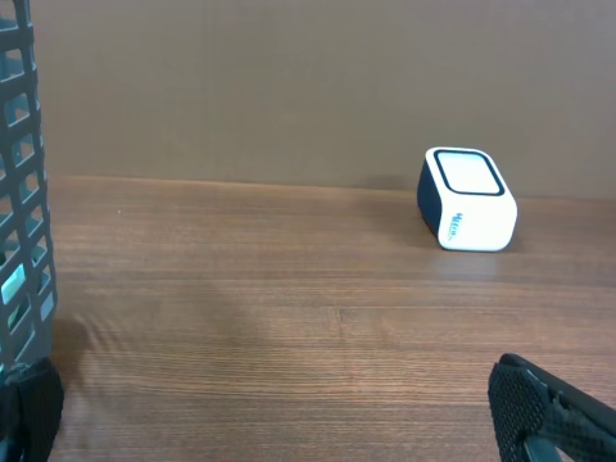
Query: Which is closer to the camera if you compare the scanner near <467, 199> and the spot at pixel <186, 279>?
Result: the spot at pixel <186, 279>
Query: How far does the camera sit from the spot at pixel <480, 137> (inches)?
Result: 24.3 inches
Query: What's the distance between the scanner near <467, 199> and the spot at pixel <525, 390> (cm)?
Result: 42.9 centimeters
